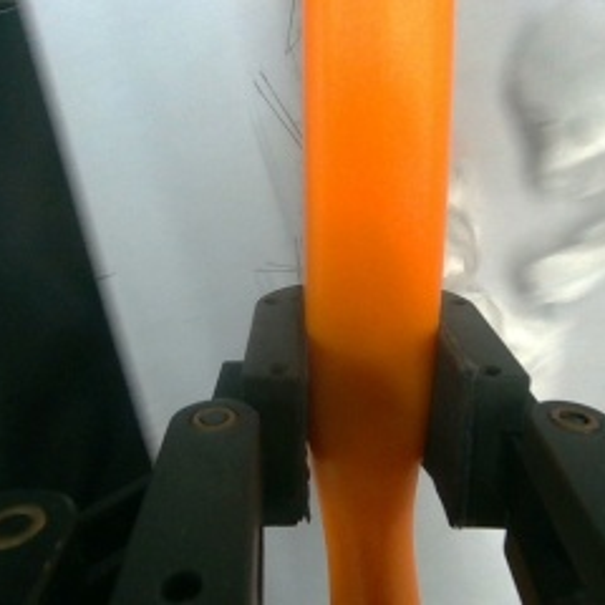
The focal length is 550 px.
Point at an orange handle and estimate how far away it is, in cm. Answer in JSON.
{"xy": [376, 41], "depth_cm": 7.7}
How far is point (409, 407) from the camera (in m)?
0.09
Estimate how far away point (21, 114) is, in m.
0.27
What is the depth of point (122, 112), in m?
0.17
